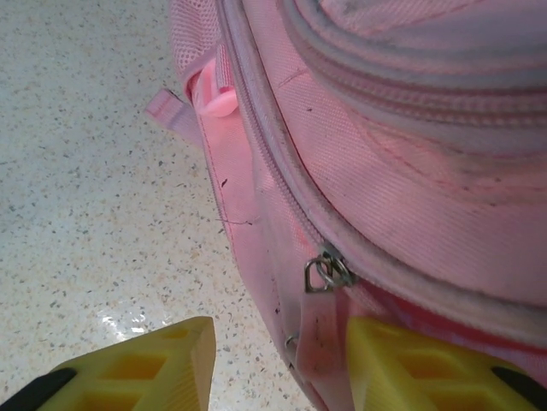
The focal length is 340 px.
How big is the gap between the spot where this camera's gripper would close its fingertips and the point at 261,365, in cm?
13.1

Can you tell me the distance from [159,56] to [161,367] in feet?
0.924

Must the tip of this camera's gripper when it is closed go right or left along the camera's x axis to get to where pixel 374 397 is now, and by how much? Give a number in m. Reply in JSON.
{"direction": "right", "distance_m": 0.019}

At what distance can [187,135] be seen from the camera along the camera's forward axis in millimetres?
258

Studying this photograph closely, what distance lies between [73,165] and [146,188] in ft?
0.223

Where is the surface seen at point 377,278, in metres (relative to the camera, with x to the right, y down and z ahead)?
(0.024, 0.016, 0.078)

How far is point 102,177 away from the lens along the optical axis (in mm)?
257

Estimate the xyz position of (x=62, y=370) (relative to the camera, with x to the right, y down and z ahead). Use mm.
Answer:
(-41, 31, 64)

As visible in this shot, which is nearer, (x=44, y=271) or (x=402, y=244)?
(x=402, y=244)

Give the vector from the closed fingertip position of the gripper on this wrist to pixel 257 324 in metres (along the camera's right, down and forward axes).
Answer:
(-0.012, 0.039, 0.121)

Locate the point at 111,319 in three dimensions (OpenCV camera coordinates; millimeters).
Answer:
(-111, 75, 226)

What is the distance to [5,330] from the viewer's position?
0.233 meters

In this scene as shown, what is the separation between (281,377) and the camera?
0.204m

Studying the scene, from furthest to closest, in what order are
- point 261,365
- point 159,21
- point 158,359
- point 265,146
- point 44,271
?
point 159,21 → point 44,271 → point 261,365 → point 265,146 → point 158,359

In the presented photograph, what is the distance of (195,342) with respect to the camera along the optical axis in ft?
0.246

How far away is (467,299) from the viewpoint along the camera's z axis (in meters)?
0.065

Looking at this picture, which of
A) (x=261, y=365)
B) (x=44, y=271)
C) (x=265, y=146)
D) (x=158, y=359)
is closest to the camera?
(x=158, y=359)

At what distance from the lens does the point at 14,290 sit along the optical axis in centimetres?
24.0

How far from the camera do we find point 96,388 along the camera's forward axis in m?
0.058

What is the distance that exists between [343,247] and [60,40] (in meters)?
0.345

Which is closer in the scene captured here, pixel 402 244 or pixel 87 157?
pixel 402 244

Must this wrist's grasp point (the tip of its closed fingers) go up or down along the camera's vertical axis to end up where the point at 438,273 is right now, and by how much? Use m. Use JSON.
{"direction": "up", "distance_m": 0.021}

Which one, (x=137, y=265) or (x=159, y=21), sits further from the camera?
(x=159, y=21)

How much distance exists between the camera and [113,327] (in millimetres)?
224

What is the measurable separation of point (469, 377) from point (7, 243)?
0.306 m

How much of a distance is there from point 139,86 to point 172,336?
25.5 cm

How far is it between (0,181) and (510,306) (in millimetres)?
338
